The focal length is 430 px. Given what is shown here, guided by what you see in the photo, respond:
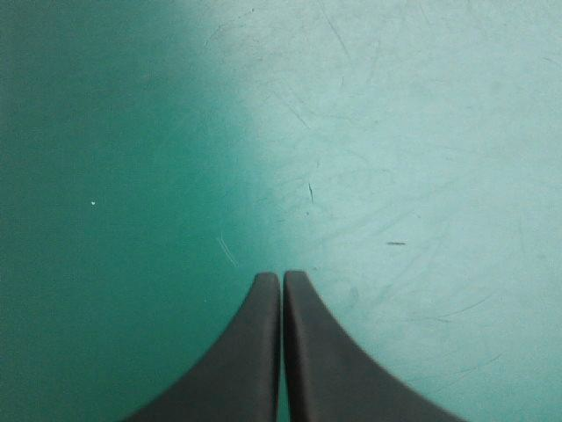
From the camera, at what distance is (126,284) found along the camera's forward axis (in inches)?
8.98

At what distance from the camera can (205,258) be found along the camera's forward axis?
0.23 metres

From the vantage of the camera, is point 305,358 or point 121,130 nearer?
point 305,358

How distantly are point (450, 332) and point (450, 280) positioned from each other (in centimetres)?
2.5

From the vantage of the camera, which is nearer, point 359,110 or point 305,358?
point 305,358

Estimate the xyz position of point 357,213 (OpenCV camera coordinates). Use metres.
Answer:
(0.042, 0.013, 0.229)

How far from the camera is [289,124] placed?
9.74 inches

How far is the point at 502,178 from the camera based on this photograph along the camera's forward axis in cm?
22.8

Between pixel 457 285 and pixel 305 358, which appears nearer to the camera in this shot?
pixel 305 358

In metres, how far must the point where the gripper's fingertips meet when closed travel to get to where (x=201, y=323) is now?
0.11

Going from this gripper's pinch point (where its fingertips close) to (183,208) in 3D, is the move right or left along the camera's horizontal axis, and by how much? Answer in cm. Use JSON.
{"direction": "left", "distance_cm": 5.3}

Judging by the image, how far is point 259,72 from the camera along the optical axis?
25.9 centimetres

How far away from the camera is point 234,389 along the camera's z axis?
0.216 feet

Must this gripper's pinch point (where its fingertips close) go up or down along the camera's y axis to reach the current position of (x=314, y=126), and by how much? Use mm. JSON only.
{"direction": "up", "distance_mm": 67}

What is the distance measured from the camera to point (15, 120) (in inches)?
10.38

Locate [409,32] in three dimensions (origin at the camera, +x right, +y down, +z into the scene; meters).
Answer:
(0.078, -0.092, 0.257)

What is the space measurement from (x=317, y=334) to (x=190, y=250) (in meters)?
0.16

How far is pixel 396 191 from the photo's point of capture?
23.1cm

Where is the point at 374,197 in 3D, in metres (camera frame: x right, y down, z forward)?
(0.051, 0.004, 0.231)

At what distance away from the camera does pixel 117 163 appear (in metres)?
0.25

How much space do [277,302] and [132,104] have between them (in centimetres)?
19.9

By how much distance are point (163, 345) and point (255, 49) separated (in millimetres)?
175

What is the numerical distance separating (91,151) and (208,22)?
107mm

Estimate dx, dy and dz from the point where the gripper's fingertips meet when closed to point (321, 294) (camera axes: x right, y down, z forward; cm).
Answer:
(2.1, 2.2, 9.9)

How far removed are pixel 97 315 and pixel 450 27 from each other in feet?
0.83
